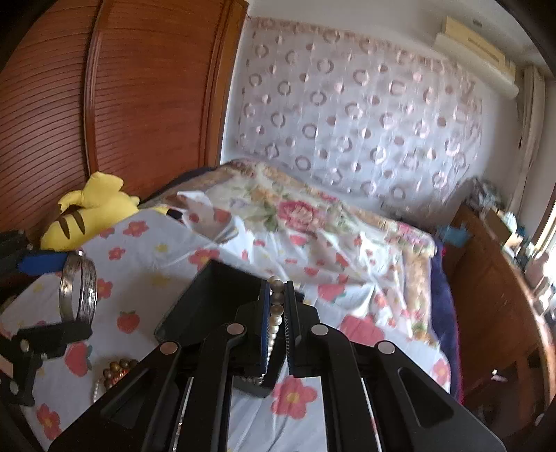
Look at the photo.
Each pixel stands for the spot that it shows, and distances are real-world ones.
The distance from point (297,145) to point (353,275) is 1547 mm.
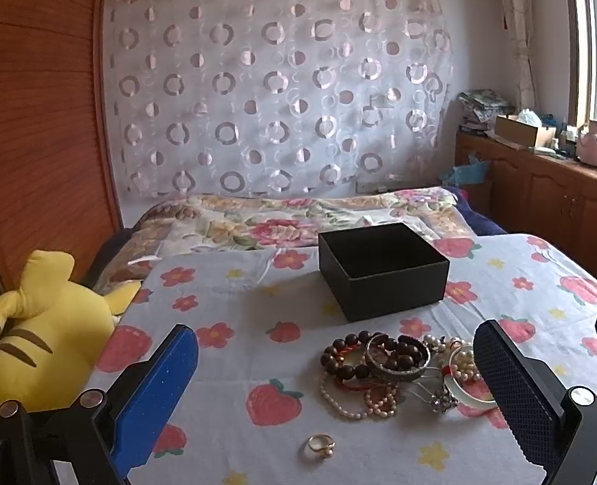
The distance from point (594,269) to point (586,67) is 1263 mm.
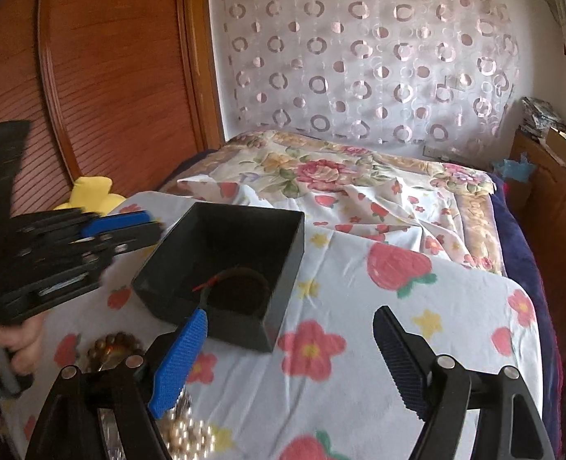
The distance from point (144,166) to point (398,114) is 1680 mm.
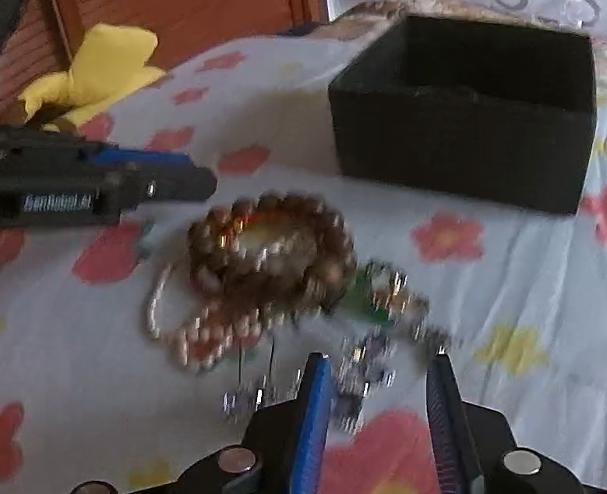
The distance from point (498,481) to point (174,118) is 359 mm.
